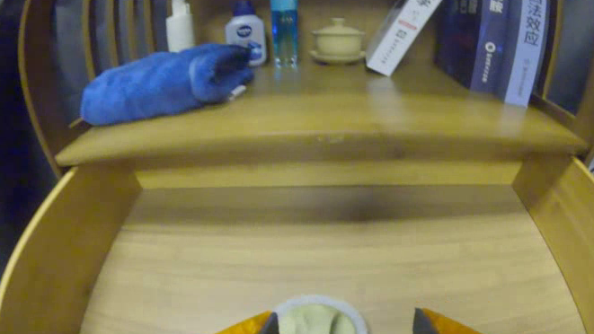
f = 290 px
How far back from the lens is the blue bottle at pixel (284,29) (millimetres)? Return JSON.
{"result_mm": 396}
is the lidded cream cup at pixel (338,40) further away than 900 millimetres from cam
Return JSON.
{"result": false}
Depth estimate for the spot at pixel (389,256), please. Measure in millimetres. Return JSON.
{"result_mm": 242}
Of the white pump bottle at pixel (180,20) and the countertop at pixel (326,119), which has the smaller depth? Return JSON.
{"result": "countertop"}
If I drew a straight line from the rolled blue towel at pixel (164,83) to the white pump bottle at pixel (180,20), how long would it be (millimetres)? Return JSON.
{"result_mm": 225}
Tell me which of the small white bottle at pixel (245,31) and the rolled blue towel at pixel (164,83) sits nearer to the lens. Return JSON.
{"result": "rolled blue towel"}
